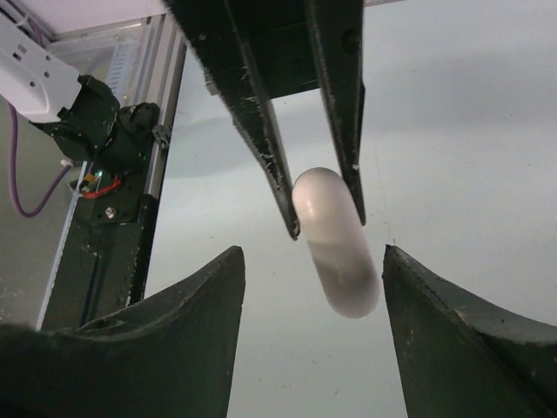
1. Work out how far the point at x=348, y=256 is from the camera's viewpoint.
~14.4 centimeters
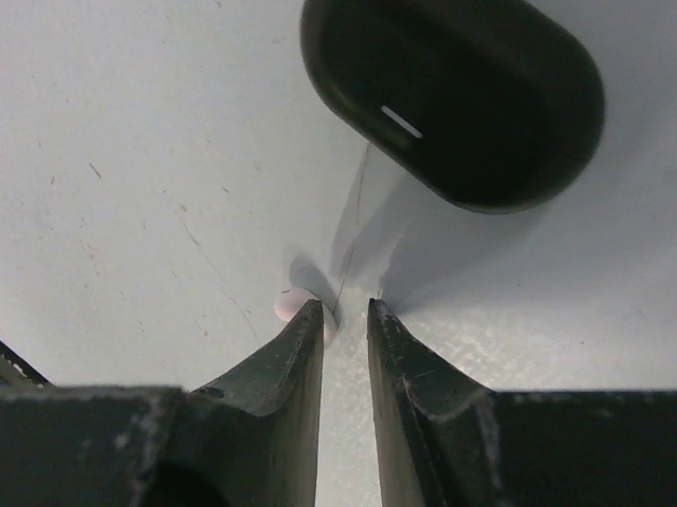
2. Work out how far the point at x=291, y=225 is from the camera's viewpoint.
~15.1 centimeters
